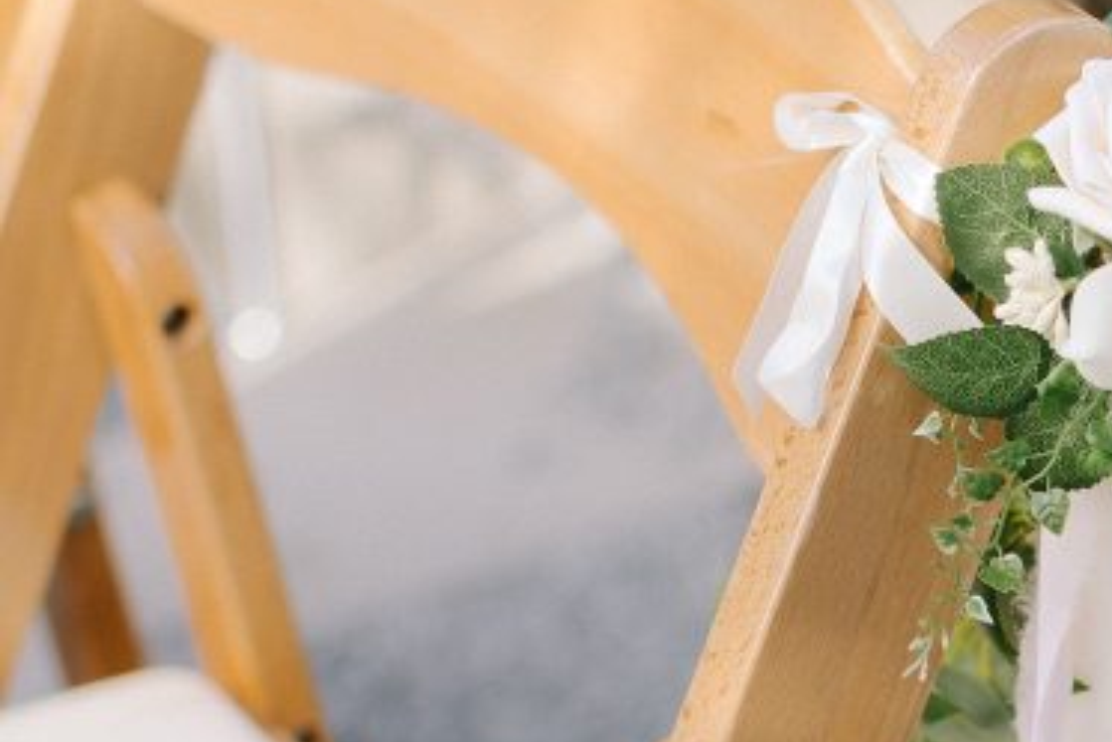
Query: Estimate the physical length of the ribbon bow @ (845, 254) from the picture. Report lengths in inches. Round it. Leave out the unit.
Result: 4
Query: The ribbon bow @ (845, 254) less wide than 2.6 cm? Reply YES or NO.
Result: NO
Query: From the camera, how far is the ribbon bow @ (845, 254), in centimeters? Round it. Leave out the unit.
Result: 142
